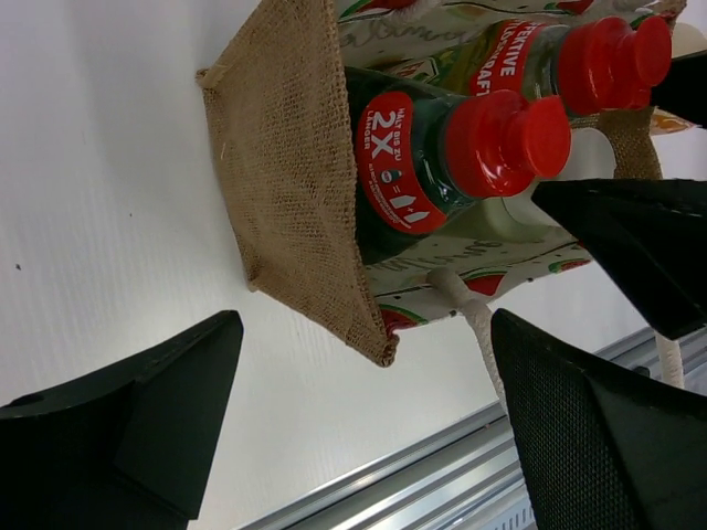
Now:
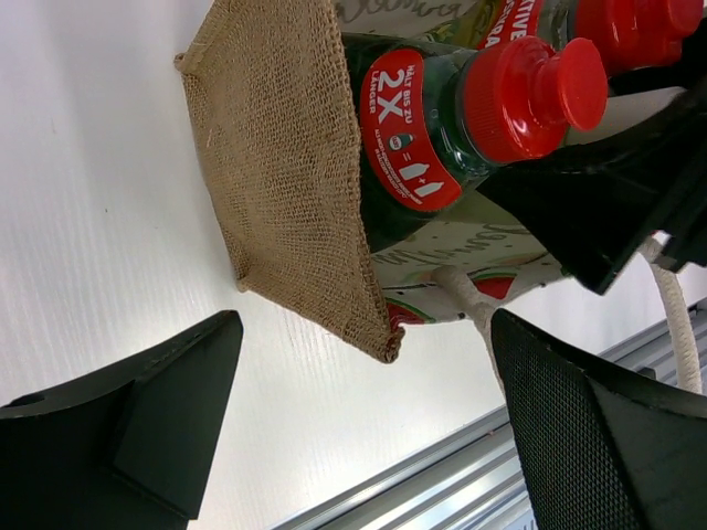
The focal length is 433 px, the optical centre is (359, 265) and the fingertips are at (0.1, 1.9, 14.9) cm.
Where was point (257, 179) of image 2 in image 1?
[265, 194]
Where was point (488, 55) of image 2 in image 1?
[466, 106]
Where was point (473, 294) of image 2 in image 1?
[464, 292]
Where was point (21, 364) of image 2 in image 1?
[53, 353]
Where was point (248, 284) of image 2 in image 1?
[258, 285]
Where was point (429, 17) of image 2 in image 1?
[435, 41]
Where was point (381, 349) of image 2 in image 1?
[379, 355]
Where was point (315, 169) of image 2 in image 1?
[315, 193]
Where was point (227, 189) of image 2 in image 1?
[238, 199]
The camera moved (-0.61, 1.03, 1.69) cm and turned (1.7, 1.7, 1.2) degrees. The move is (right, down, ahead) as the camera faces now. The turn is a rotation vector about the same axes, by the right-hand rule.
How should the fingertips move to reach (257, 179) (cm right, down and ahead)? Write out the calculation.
Same point in image 1: (265, 194)
Lens distortion: small
With the camera's turn undone = (265, 194) rotated by (-1.7, -1.7, -1.2) degrees = (251, 209)
Disparity in y = 209 - 179 = 30 px
Pixels from centre = 209 - 265 = -56 px
Depth = (focal length × move down - pixels from centre × move ahead) / disparity = (433 × 1.03 - (-56) × 1.69) / 30 = (445.99 - (-94.64)) / 30 = 540.63 / 30 = 18.0 cm
Right of the camera = (x - centre x) × depth / focal length = (257 - 359) × 18.0 / 433 = -4.2 cm
Down from the camera = (y - centre y) × depth / focal length = (179 - 265) × 18.0 / 433 = -3.6 cm
Offset = (right, down, depth) - fingertips = (-4.2, -3.6, 18.0) - (0.1, 1.9, 14.9) = (-4.3, -5.5, 3.1) cm
If I closed now, would that point be between the fingertips? no
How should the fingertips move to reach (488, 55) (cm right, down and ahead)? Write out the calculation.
Same point in image 1: (466, 106)
Lens distortion: small
With the camera's turn undone = (466, 106) rotated by (-1.7, -1.7, -1.2) degrees = (448, 119)
Disparity in y = 119 - 55 = 64 px
Pixels from centre = 119 - 265 = -146 px
Depth = (focal length × move down - pixels from centre × move ahead) / disparity = (433 × 1.03 - (-146) × 1.69) / 64 = (445.99 - (-246.74)) / 64 = 692.73 / 64 = 10.8 cm
Right of the camera = (x - centre x) × depth / focal length = (488 - 359) × 10.8 / 433 = 3.2 cm
Down from the camera = (y - centre y) × depth / focal length = (55 - 265) × 10.8 / 433 = -5.2 cm
Offset = (right, down, depth) - fingertips = (3.2, -5.2, 10.8) - (0.1, 1.9, 14.9) = (3.1, -7.1, -4.1) cm
If I closed now, would that point be between the fingertips? no
